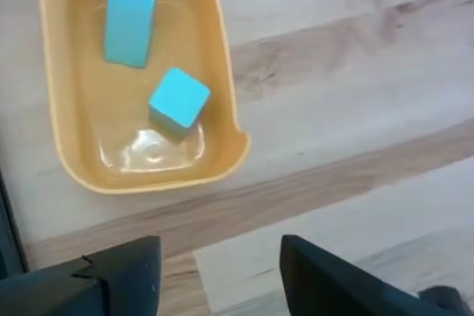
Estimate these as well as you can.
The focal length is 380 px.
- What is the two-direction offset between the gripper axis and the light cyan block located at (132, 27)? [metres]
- Left: 0.046 metres and up: 0.070 metres.
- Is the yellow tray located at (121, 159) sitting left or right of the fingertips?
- Left.
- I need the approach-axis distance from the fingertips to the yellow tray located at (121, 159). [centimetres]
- 14.9 centimetres.
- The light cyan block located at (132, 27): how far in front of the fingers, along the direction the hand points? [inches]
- 6.6 inches.
